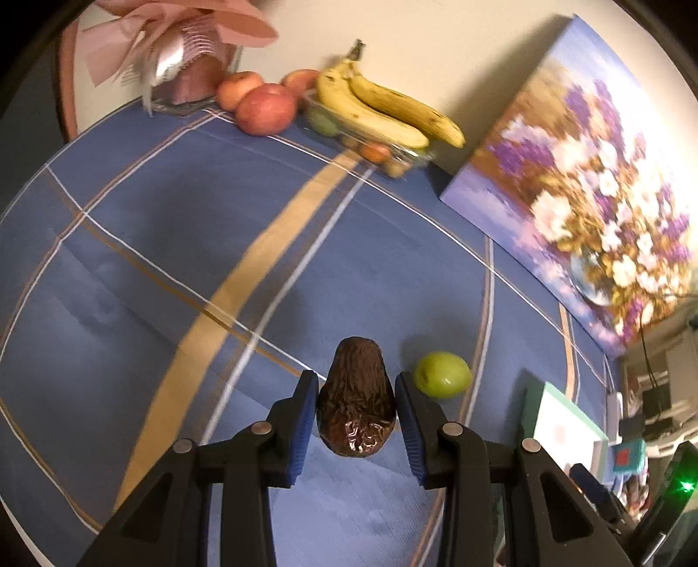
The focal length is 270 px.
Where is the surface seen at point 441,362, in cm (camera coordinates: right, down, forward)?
(6.8, 4.3, 19.5)

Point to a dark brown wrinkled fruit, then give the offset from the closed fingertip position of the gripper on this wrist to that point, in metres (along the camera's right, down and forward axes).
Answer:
(356, 404), offset (0.002, 0.004, -0.028)

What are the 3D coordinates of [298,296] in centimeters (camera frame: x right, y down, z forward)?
(-4.2, -0.8, 20.7)

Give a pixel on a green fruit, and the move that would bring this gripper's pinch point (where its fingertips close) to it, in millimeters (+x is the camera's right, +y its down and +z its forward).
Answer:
(443, 375), offset (69, 18, 60)

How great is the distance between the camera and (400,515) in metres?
0.162

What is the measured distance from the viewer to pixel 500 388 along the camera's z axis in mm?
245

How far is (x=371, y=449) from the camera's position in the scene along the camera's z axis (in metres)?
0.100

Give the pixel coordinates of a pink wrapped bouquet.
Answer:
(183, 52)

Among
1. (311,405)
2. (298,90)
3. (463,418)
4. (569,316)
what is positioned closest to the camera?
(311,405)

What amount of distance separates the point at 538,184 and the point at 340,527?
0.437 meters

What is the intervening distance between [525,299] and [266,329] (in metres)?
0.340

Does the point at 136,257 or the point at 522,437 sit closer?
the point at 136,257

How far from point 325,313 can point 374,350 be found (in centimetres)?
9.4

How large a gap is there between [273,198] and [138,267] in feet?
0.463

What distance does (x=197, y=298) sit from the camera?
0.576 ft

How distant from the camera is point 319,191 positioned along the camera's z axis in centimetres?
26.0

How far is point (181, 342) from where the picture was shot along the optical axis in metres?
0.160

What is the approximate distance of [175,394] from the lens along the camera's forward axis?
0.144 metres

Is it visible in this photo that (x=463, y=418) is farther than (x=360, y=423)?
Yes

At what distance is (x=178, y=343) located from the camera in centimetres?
15.8
